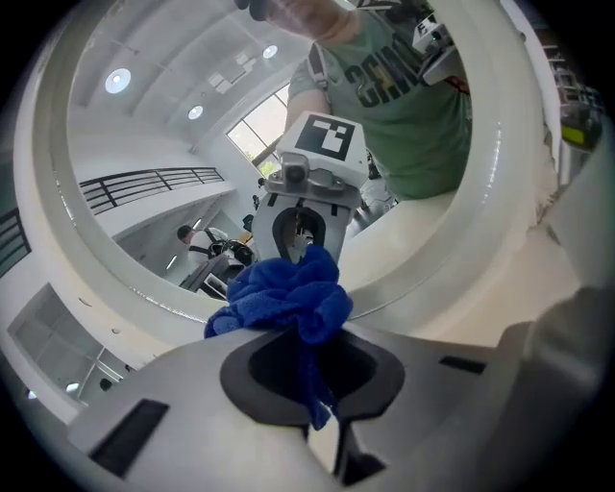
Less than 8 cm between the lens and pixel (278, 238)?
no
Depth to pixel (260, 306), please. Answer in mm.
88 mm from the camera.
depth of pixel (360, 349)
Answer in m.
Approximately 0.061 m.
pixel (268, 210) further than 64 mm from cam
yes
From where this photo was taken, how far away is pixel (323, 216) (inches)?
Depth: 5.0 in.
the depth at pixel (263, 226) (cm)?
It's roughly 12.4 cm from the lens.
